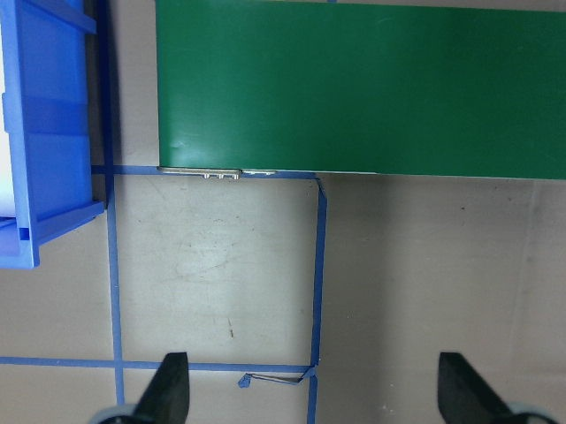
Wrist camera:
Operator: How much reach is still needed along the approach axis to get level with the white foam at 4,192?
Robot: ~281mm.
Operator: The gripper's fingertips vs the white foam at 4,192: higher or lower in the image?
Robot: Lower.
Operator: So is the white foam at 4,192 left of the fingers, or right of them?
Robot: Left.
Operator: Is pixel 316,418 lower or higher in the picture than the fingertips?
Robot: Lower.
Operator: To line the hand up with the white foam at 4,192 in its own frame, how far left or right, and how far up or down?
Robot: Left 314mm; up 49mm.
